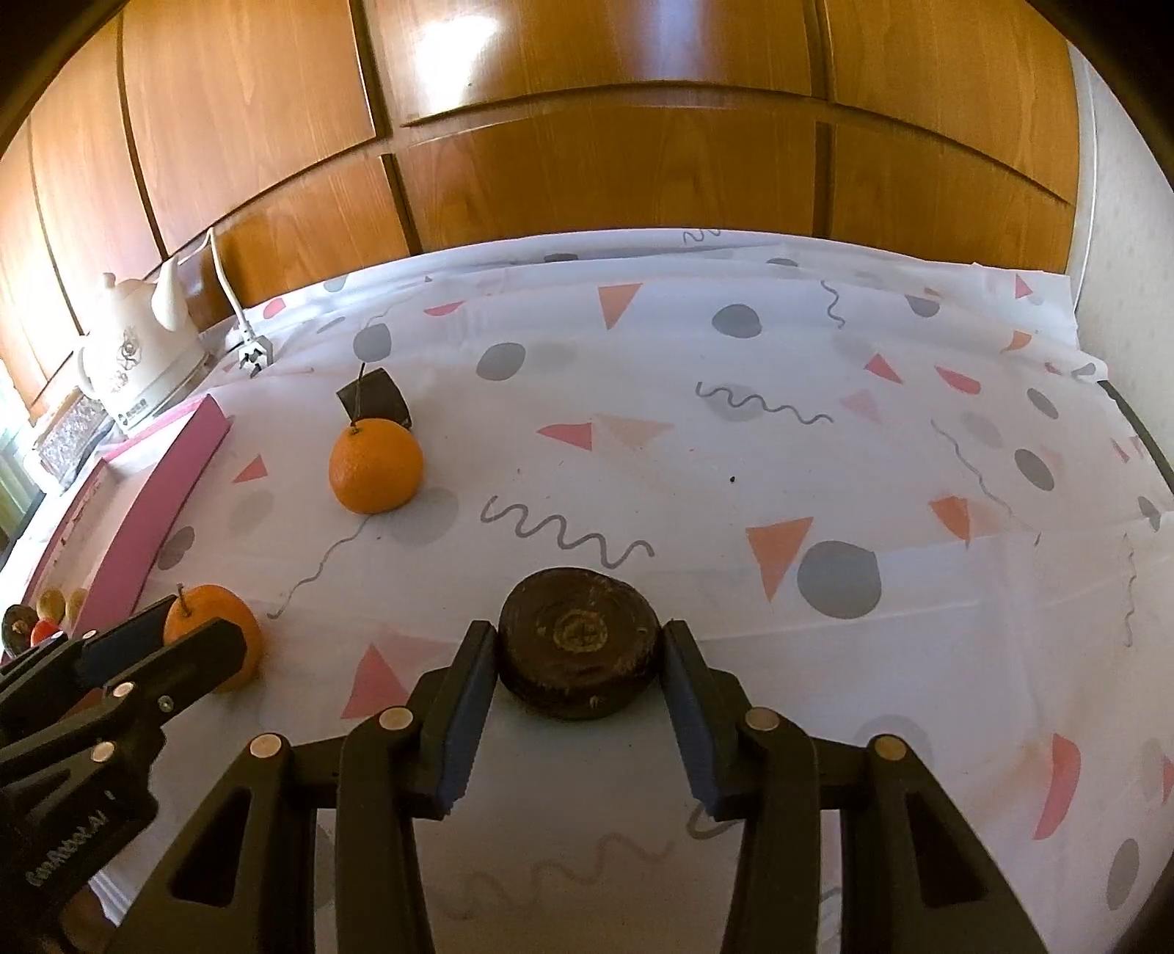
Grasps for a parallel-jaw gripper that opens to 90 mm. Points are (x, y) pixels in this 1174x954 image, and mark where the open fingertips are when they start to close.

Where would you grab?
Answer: [[305, 491], [470, 464]]

